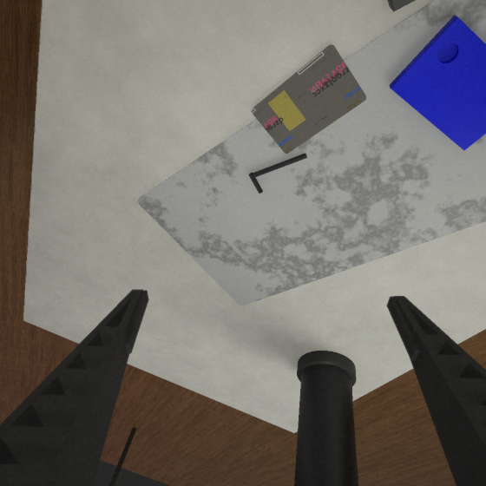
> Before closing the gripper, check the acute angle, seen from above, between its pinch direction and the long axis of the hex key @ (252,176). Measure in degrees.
29
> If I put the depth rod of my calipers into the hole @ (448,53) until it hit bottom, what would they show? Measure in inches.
0.2
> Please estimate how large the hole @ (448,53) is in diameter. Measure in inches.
0.5
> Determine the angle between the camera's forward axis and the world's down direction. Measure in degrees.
42
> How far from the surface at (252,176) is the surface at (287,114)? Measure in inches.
2.8
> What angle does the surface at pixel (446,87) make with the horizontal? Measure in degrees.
0
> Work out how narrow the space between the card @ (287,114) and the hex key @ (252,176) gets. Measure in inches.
0.2
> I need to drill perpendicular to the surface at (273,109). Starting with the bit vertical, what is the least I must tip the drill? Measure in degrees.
0
